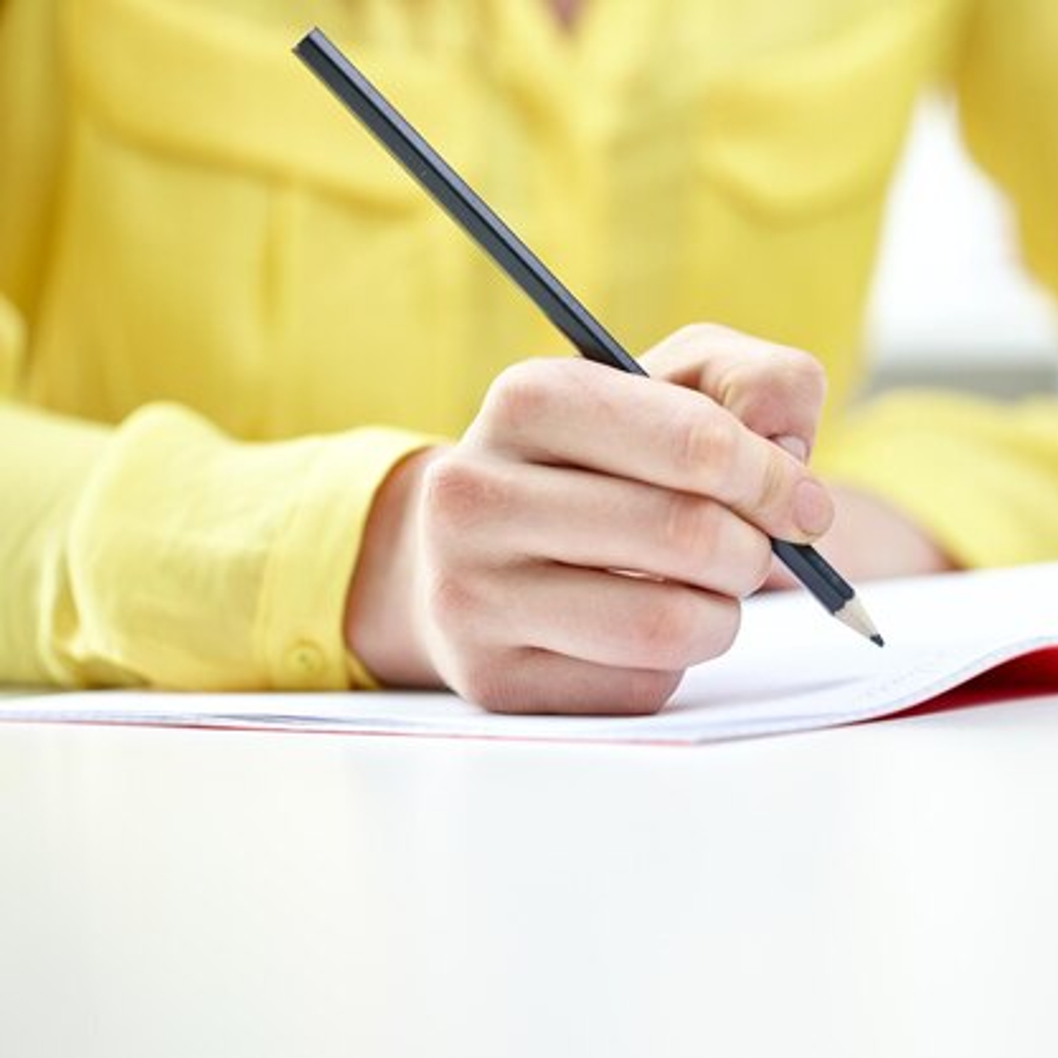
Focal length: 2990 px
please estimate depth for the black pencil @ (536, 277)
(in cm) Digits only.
60.6
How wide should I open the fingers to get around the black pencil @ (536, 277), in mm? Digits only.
7
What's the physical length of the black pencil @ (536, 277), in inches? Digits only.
6.6
